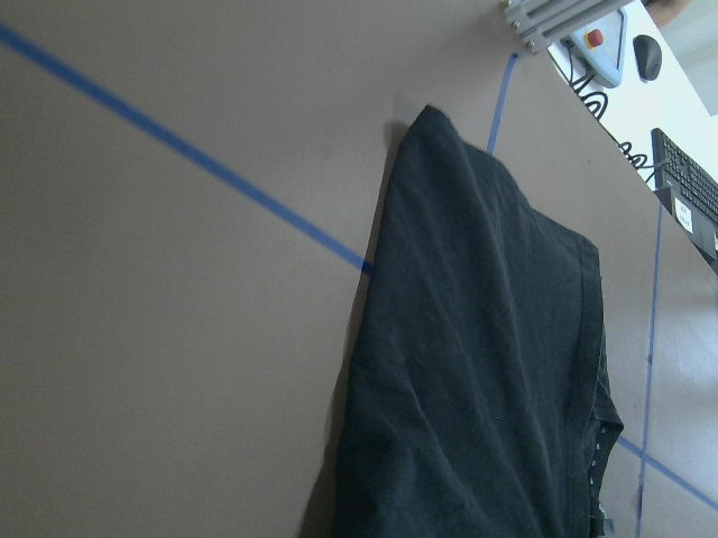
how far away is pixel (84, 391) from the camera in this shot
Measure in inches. Roughly 10.4 inches from the viewpoint.
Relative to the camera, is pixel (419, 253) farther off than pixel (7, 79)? yes
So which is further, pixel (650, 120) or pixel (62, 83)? Pixel (650, 120) sits farther back.
